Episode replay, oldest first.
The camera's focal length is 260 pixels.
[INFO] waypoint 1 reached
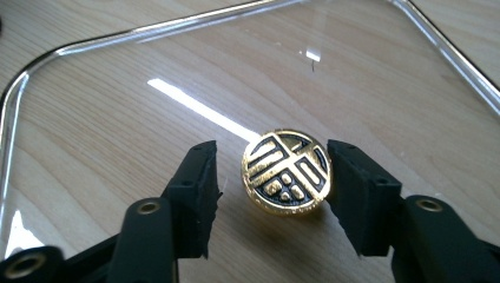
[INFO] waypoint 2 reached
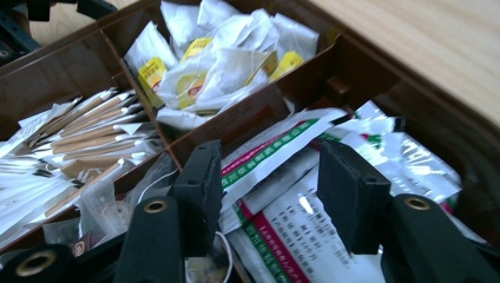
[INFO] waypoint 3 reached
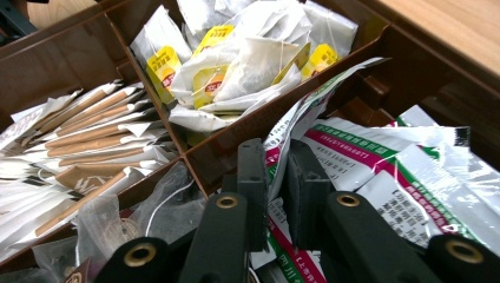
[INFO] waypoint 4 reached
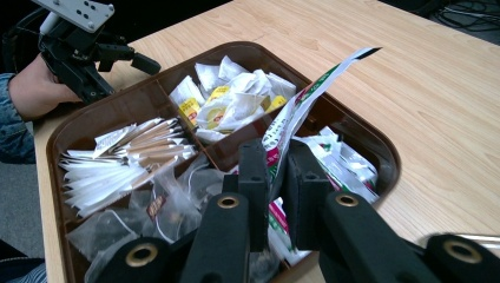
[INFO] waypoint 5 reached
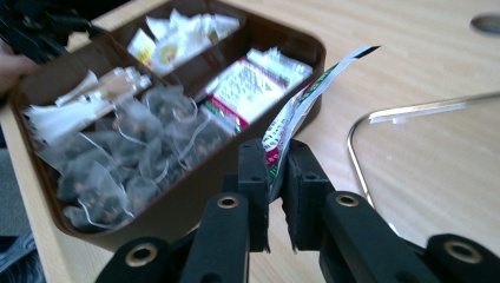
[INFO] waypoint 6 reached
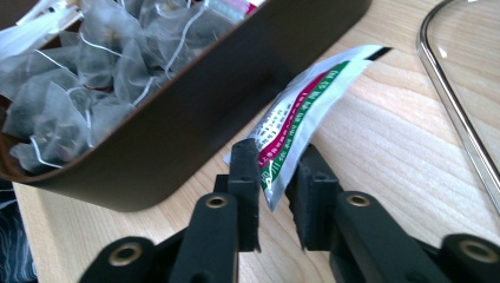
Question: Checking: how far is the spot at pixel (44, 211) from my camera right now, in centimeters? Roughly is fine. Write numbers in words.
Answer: Eighteen centimetres

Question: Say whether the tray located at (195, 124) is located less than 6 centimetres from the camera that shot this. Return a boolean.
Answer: False

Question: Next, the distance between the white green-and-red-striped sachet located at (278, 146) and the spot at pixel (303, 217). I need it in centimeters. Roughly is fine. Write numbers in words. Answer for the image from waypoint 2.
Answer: Four centimetres

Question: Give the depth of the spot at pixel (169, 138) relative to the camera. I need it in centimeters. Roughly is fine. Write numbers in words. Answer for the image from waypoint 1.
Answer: Thirteen centimetres

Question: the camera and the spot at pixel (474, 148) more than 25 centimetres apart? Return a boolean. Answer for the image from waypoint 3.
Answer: False

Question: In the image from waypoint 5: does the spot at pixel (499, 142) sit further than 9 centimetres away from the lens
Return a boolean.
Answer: True

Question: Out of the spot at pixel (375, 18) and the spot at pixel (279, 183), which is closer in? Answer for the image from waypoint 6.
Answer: The spot at pixel (279, 183)

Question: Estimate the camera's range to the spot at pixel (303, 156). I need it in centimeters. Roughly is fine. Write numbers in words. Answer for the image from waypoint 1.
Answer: Nine centimetres

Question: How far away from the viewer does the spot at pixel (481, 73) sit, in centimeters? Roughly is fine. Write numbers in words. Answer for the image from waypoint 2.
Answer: Twenty centimetres

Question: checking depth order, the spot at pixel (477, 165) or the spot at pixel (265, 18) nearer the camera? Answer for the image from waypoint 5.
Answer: The spot at pixel (477, 165)

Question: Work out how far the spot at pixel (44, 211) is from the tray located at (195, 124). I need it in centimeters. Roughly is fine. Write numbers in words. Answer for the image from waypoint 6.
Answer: Fourteen centimetres

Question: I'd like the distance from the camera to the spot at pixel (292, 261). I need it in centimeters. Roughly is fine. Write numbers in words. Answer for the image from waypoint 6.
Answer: Twelve centimetres

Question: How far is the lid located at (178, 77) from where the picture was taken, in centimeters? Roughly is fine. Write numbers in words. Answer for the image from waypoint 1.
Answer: Fifteen centimetres

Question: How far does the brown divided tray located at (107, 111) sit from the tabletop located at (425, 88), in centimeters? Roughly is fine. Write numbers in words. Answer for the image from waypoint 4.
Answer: Thirty-nine centimetres

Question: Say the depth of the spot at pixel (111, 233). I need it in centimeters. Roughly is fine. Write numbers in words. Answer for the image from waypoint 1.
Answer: Eleven centimetres

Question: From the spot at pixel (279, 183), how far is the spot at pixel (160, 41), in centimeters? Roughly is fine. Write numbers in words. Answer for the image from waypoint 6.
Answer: Ten centimetres

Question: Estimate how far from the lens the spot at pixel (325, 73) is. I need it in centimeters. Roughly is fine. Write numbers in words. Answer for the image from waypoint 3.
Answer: Thirteen centimetres

